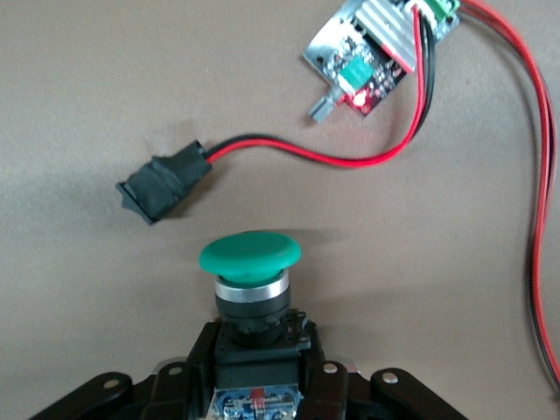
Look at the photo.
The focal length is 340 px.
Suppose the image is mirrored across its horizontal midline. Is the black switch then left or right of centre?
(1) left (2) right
1
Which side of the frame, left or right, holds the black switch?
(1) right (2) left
2
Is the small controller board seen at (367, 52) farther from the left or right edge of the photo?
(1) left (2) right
1
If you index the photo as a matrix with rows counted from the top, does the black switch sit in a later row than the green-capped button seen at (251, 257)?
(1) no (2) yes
1
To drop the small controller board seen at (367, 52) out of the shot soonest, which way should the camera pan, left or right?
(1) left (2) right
1
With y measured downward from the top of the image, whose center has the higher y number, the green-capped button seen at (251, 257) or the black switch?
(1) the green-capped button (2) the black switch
1
